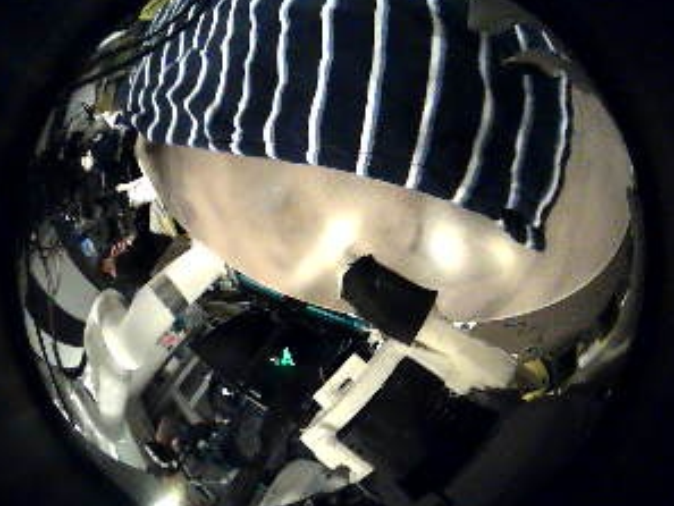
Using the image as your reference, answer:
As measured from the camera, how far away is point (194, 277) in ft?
0.903

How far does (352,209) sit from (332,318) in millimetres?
260

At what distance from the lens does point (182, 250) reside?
1.023 metres

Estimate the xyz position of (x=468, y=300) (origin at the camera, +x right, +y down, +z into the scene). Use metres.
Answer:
(0.109, 0.039, 0.118)

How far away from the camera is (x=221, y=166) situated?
0.131 meters

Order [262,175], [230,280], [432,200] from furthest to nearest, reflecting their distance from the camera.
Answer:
1. [230,280]
2. [262,175]
3. [432,200]

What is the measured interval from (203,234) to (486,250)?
32.3cm

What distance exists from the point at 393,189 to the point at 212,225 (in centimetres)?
21.5

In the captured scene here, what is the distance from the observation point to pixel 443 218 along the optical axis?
0.095m

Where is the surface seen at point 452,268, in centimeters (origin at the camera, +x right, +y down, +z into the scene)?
(8.3, 1.1, 11.0)

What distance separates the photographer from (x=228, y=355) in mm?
283

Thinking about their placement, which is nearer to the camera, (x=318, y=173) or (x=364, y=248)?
(x=318, y=173)

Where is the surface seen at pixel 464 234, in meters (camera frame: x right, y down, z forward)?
(0.081, -0.011, 0.095)

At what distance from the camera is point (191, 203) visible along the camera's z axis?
0.593 ft

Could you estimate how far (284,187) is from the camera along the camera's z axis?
0.122 metres

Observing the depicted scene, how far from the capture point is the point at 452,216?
0.302 ft

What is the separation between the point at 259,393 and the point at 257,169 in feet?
1.051

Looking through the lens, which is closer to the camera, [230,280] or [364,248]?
[364,248]

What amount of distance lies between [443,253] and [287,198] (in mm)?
121

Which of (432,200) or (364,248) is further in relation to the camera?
(364,248)

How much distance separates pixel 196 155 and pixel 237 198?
7.8 centimetres

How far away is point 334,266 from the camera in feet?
0.492

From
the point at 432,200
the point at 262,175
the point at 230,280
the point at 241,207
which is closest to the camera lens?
the point at 432,200
